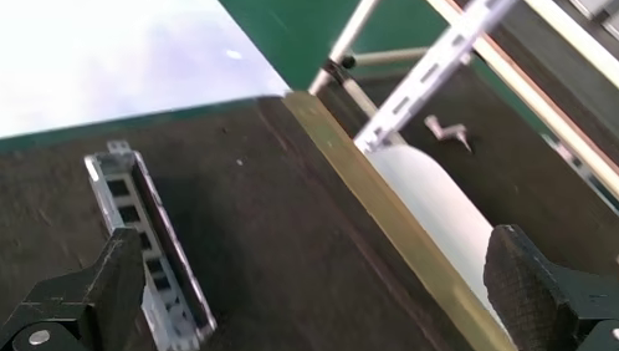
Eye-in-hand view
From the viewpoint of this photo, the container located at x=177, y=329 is 0.29 m away.
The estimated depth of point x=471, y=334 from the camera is 0.41 m.
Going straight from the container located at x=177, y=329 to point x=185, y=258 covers 0.04 m.
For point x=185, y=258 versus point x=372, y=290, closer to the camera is point x=185, y=258.
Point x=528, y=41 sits 0.98 m from the camera.
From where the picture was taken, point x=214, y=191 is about 0.38 m away.
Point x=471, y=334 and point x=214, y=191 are 0.22 m apart.
